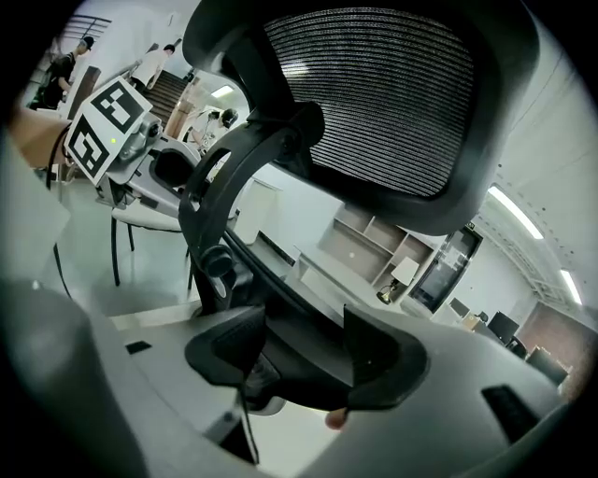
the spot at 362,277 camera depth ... 122.5 cm.
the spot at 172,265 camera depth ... 80.8 cm.
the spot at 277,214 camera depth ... 176.9 cm.
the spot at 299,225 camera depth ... 159.7 cm.
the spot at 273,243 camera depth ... 181.2 cm.
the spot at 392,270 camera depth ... 105.7 cm.
